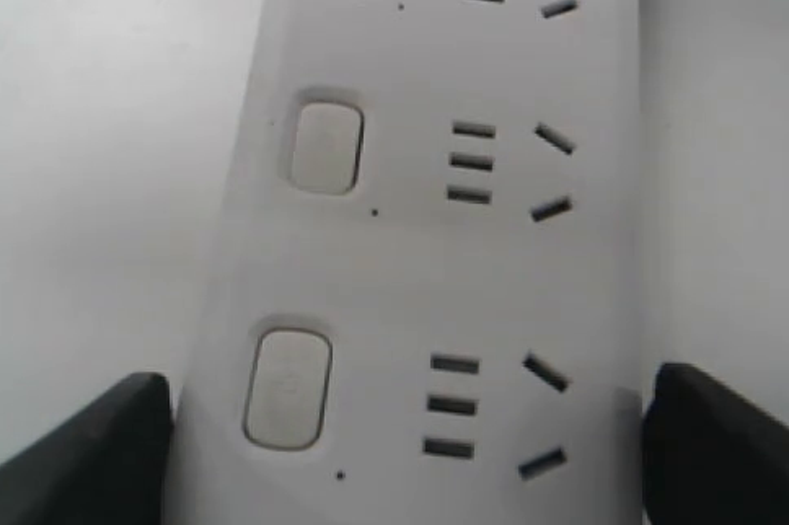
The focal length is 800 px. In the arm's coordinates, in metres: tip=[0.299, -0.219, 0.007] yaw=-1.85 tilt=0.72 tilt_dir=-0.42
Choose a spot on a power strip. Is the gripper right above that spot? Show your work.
Power strip: at (406, 465)
Where the gripper would land: (412, 459)
Gap right in the image ≈ -0.002 m
Gap up in the image ≈ -0.002 m
Image right, in the arm's axes = (cos(yaw), sin(yaw)) = (cos(-1.85), sin(-1.85)) = (-0.276, -0.961)
Image up, in the arm's axes = (-sin(yaw), cos(yaw)) = (0.961, -0.276)
Move = gap right × image right + gap up × image up = -0.002 × (-0.276, -0.961) + (-0.002) × (0.961, -0.276) = (-0.001, 0.002) m
New position = tip + move = (0.299, -0.219) + (-0.001, 0.002) = (0.298, -0.217) m
Length of the move = √((-0.001)² + 0.002²) = 0.002 m
Lined up (within 0.02 m)? 0.002 < 0.02, so yes
